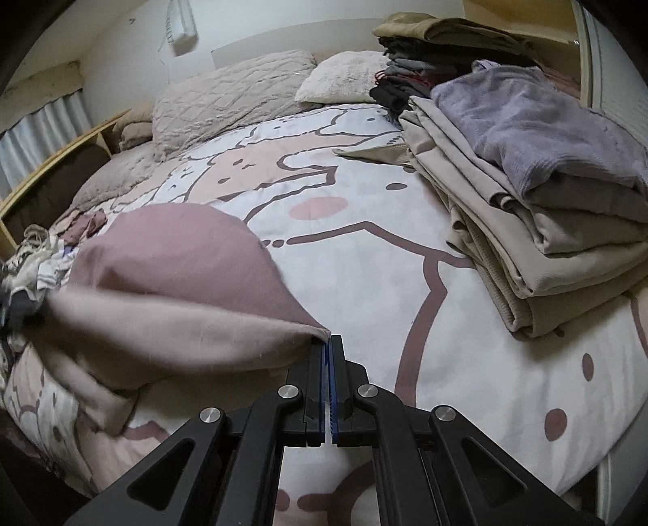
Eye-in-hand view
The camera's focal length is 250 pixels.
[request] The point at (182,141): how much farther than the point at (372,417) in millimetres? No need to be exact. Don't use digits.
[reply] six hundred fifty millimetres
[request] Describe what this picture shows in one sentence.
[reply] A black gripper reaches over a bed with a white and pink cartoon-patterned cover, holding or touching the edge of a dusty pink cloth, with folded clothes stacked on the right and pillows at the back.
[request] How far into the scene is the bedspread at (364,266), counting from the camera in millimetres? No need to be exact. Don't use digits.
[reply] one hundred ninety millimetres
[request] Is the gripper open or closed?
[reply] The gripper is closed, with its fingertips together.
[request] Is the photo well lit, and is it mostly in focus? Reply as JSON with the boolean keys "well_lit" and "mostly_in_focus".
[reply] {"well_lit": true, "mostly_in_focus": true}
